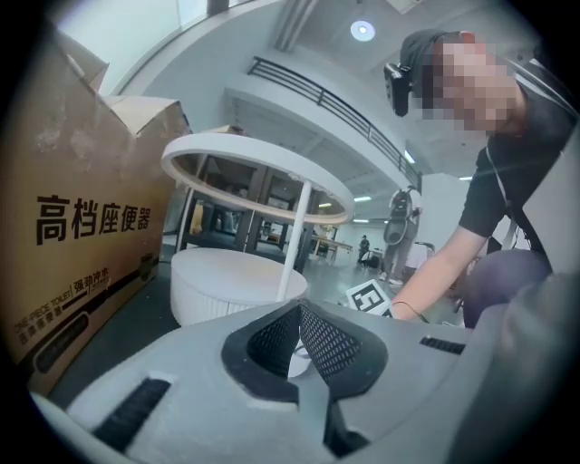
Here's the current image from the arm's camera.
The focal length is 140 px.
Prompt: Give me the depth of point (323, 111).
Response: 2.08 m.

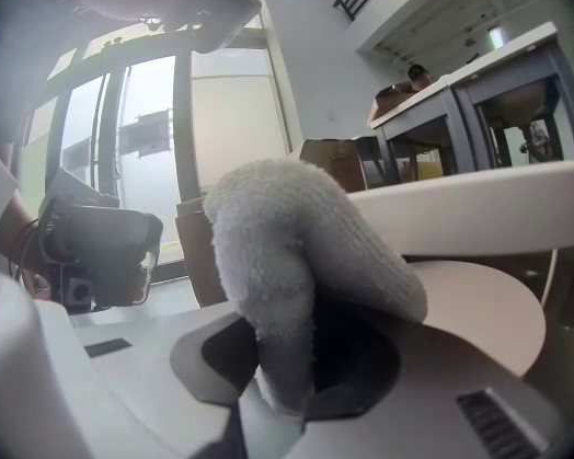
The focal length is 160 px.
Prompt: Give me the depth of point (299, 128).
Response: 1.25 m.

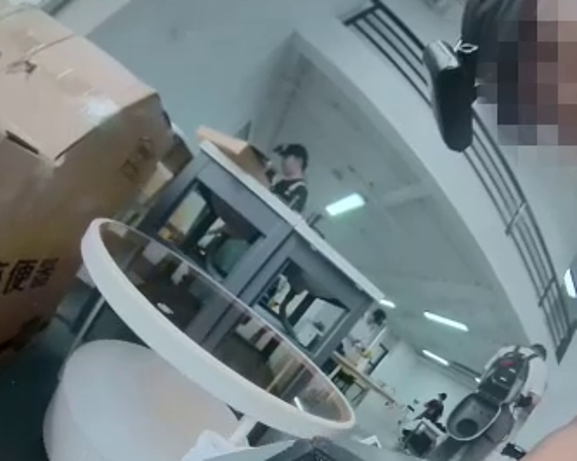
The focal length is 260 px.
Prompt: Give me the depth of point (479, 246).
Response: 2.54 m.

